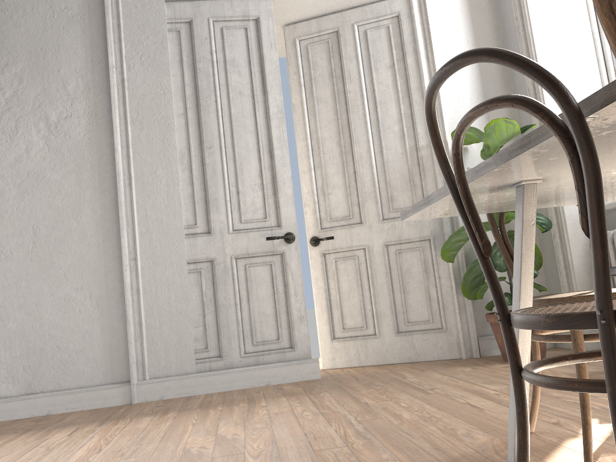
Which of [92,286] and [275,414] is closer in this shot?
[275,414]

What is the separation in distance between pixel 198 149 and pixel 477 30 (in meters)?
2.35

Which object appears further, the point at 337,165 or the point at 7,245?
the point at 337,165

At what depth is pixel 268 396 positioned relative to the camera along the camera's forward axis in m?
3.13

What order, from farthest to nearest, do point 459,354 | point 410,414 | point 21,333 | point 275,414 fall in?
1. point 459,354
2. point 21,333
3. point 275,414
4. point 410,414

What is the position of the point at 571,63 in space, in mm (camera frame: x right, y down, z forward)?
(1883, -1231, 3816)

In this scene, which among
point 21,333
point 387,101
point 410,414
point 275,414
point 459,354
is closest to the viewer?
point 410,414

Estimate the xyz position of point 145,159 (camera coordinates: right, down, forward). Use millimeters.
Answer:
(-1129, -529, 3716)

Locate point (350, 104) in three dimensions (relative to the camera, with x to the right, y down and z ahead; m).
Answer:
(0.33, -1.03, 4.21)

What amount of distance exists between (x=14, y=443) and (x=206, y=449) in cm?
119

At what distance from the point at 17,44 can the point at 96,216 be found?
4.41 ft

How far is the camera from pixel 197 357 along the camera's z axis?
3610 mm

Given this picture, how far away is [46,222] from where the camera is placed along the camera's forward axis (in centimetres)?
358

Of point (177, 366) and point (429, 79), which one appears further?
point (429, 79)

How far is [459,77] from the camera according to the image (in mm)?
4098

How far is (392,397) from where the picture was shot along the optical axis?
8.81 ft

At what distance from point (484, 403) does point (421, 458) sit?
0.77 metres

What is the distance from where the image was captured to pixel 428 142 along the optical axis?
4.01 m

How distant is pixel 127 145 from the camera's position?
12.2 feet

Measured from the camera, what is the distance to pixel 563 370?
2.88 m

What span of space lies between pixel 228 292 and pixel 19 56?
2.19 meters

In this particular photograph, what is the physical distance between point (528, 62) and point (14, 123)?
3.70 meters

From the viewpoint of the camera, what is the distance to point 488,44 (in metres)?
4.17
